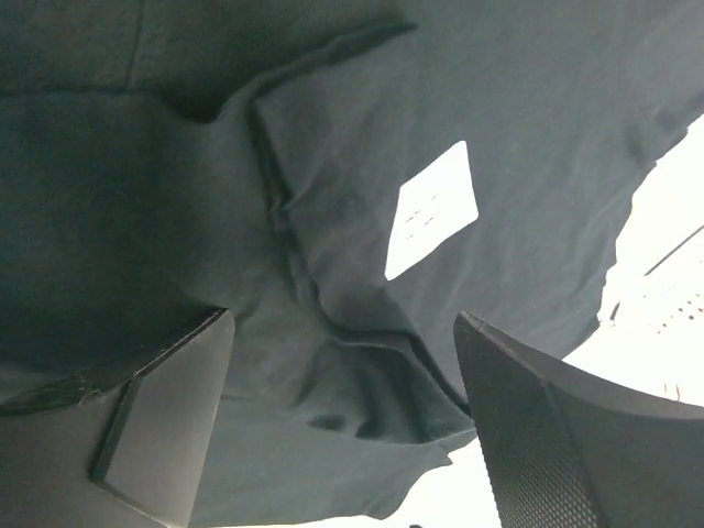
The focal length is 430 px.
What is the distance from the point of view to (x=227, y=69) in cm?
9.8

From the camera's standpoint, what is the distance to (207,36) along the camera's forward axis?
91mm

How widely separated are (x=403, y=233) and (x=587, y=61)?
10.0cm

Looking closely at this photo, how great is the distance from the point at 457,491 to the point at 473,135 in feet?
2.273

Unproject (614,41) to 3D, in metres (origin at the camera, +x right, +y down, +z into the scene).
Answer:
(0.108, -0.091, 0.170)

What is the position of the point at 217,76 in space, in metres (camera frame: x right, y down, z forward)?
(-0.029, -0.044, 0.098)

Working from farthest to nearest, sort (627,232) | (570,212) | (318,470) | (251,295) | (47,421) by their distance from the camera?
(627,232)
(318,470)
(570,212)
(251,295)
(47,421)

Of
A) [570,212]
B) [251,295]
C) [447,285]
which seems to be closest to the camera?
[251,295]

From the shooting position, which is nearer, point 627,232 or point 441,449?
point 627,232

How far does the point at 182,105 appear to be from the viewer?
98 mm

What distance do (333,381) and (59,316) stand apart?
4.68 inches

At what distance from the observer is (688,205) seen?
16.07 inches

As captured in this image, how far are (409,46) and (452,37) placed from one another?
1.6 centimetres

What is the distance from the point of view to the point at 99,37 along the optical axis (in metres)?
0.081

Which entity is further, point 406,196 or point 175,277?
point 406,196

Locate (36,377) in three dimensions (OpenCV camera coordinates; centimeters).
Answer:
(-8.9, 3.2, 12.4)

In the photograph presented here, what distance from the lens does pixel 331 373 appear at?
7.93 inches

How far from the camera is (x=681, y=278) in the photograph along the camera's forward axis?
494 millimetres

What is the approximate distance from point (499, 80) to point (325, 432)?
0.733ft

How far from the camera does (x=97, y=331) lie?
0.410ft

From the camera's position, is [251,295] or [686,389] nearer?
[251,295]

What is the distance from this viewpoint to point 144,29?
8.4 centimetres
